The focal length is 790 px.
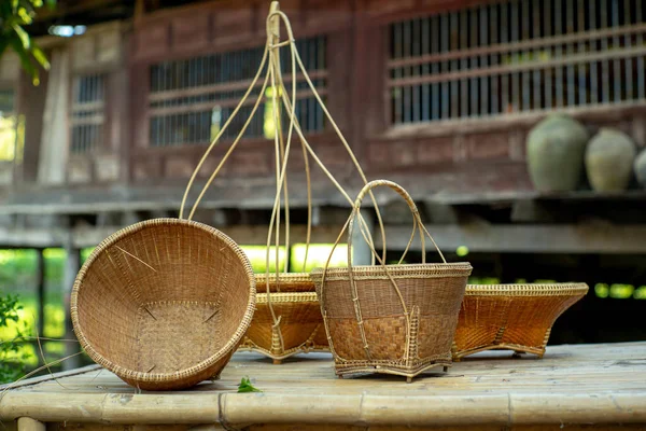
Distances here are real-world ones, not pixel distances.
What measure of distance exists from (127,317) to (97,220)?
5.88 metres

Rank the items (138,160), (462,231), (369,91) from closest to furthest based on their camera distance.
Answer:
(462,231) → (369,91) → (138,160)

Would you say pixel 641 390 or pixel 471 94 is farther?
pixel 471 94

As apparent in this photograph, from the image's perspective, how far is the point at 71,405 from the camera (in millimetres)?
2496

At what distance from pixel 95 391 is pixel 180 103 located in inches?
259

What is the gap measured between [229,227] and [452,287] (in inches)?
208

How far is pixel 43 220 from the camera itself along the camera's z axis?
9234 mm

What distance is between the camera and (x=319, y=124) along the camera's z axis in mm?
7996

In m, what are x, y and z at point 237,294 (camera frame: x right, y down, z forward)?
(-0.31, 0.29, 2.88)

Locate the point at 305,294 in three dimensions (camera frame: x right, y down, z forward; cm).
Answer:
(-7, 33, 329)

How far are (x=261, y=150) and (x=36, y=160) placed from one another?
11.9 ft

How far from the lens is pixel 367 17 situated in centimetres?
780

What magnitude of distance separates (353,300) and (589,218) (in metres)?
3.78

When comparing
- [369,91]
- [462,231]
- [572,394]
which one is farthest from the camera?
[369,91]

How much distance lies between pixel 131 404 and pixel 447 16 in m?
5.70

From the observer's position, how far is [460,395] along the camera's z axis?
2316 mm

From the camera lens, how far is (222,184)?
339 inches

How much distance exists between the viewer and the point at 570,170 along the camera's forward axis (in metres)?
6.49

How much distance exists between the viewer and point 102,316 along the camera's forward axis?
9.31ft

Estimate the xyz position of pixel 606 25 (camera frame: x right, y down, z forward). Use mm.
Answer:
(2359, -1580, 6590)

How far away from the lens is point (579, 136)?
6.43m

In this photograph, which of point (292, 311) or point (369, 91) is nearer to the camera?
point (292, 311)

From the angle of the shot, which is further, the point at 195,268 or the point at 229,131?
the point at 229,131
